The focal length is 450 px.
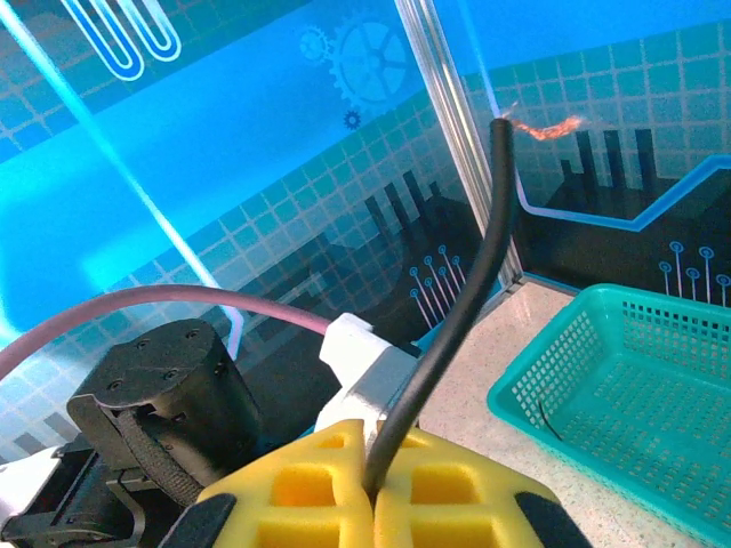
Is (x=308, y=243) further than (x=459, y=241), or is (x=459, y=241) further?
(x=459, y=241)

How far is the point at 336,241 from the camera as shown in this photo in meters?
0.75

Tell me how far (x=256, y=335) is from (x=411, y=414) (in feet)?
2.28

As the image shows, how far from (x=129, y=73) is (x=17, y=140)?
153 mm

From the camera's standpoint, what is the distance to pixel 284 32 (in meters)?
0.63

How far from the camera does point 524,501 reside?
0.06m

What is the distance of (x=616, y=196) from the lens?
63.2cm

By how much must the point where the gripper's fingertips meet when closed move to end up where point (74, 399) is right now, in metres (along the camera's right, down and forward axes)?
(-0.129, 0.018, 0.100)

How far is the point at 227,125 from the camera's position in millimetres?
628

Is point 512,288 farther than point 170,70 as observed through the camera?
Yes

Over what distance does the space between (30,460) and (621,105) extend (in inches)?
26.57

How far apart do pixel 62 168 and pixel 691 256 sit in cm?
82.1

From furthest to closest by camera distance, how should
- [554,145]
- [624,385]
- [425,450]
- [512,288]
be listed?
[512,288] > [554,145] > [624,385] > [425,450]

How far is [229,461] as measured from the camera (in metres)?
0.20

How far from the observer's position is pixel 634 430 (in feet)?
1.80

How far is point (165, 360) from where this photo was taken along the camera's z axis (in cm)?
20.2

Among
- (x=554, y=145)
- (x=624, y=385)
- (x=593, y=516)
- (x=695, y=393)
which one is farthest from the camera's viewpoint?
(x=554, y=145)

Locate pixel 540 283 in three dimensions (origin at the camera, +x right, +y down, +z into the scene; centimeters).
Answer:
(34.1, 1.0, 87.6)

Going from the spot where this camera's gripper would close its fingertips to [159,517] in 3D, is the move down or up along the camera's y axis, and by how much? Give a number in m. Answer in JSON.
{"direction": "down", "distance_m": 0.087}

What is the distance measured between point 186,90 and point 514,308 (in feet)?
2.14

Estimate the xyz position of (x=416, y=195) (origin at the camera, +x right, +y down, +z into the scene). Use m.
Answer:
(0.088, -0.149, 0.803)

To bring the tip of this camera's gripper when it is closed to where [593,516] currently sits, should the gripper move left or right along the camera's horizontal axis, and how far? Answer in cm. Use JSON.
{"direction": "right", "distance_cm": 25.2}

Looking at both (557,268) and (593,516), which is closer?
(593,516)

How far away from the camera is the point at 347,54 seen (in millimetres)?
680

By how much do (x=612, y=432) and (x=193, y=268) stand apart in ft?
2.00

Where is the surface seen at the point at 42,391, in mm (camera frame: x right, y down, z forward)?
(-447, 155, 610)

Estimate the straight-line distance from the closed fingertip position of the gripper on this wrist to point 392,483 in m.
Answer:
0.03
